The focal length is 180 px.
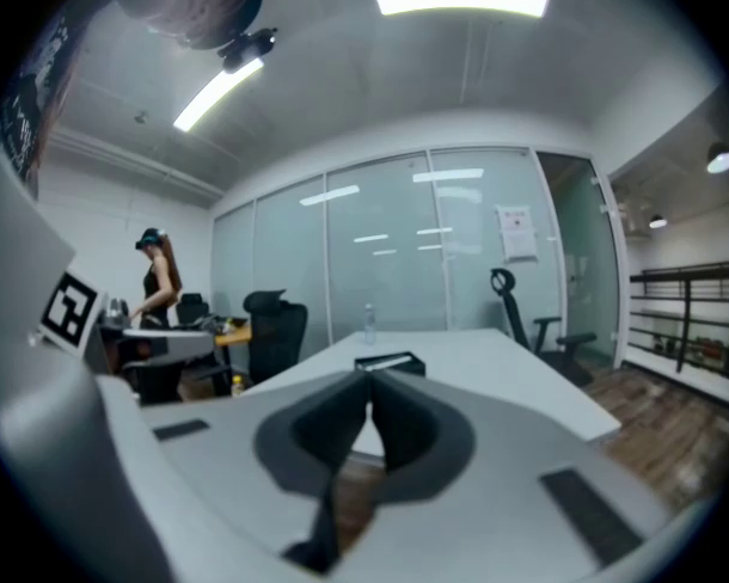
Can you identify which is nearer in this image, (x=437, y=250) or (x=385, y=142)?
(x=437, y=250)

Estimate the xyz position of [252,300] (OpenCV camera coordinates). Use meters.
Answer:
(-0.687, 0.059, 1.007)

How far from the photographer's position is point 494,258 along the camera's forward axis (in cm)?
127.7

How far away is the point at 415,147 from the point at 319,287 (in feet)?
5.560

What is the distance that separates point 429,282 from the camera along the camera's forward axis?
1.446 metres

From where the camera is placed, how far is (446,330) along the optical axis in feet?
4.606

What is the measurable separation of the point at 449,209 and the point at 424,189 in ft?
0.976

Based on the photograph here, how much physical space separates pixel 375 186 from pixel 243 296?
211.3cm

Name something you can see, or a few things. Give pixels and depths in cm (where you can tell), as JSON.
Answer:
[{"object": "person", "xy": [160, 282]}, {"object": "holder", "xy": [388, 363], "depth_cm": 54.3}]

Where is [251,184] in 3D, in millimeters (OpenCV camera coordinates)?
(-1678, -1564, 2159)

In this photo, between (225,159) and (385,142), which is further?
(225,159)

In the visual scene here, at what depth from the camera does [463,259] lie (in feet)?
4.459

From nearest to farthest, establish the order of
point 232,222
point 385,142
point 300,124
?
point 385,142
point 300,124
point 232,222

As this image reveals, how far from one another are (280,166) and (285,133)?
0.651 metres

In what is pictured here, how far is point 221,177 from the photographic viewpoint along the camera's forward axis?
2.482m

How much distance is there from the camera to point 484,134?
122.2 cm

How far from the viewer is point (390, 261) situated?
5.080ft

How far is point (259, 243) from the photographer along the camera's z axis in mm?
2036
